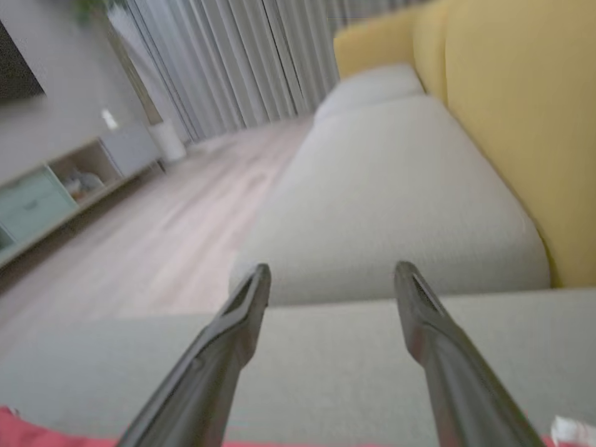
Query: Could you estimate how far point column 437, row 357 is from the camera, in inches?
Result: around 2.7 in
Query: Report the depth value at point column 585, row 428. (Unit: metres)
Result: around 0.156 m
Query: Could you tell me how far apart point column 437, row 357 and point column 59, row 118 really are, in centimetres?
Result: around 319.7 cm
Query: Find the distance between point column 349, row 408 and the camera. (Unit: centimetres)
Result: around 25.2 cm
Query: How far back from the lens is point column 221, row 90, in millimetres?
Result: around 3636 mm
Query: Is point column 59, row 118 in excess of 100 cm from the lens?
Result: yes
